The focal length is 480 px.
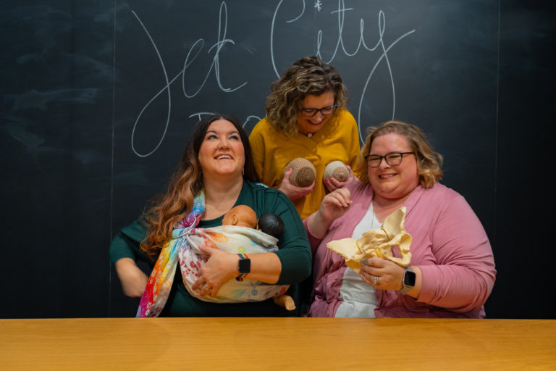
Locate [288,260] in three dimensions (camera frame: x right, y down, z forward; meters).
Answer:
(0.04, 0.30, 1.92)

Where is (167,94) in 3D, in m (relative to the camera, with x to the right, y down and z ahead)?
(-0.72, -0.60, 3.12)

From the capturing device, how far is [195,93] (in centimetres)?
314

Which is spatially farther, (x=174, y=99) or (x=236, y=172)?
(x=174, y=99)

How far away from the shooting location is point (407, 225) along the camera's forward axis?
212 centimetres

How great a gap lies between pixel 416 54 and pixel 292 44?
850 mm

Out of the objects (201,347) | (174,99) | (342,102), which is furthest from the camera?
(174,99)

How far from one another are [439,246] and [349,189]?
0.60m

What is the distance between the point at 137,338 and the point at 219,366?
350mm

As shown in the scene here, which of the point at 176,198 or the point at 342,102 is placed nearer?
the point at 176,198

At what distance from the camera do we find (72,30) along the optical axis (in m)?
3.06

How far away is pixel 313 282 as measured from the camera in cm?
239

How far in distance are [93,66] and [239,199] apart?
5.09 feet

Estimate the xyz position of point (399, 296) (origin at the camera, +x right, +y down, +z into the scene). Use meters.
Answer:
(0.51, 0.47, 2.00)

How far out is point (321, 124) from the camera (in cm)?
262

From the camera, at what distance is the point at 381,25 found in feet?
10.5

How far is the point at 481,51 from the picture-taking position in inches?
129

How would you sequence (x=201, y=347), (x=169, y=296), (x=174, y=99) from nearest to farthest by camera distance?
(x=201, y=347)
(x=169, y=296)
(x=174, y=99)

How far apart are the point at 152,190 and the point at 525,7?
286 cm

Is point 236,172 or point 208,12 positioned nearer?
point 236,172

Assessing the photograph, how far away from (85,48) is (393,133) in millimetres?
2056

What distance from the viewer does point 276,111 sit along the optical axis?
8.39ft

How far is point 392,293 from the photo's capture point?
2004 mm
